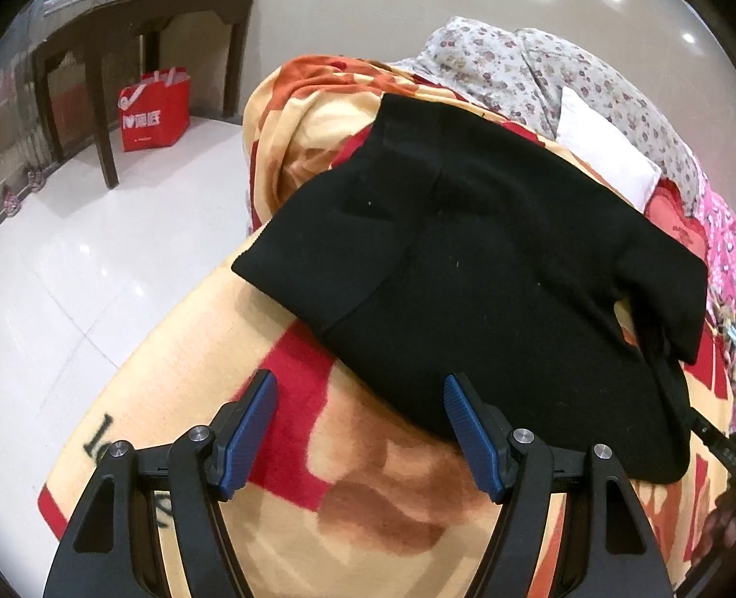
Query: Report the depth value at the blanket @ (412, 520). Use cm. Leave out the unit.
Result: 10.0
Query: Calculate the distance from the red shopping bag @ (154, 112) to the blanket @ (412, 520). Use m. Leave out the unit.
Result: 1.525
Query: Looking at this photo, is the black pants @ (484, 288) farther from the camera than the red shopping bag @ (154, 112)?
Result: nope
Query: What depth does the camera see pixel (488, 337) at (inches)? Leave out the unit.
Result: 5.5
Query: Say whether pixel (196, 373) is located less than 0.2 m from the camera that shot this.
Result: yep
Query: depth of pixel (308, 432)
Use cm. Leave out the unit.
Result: 11.3
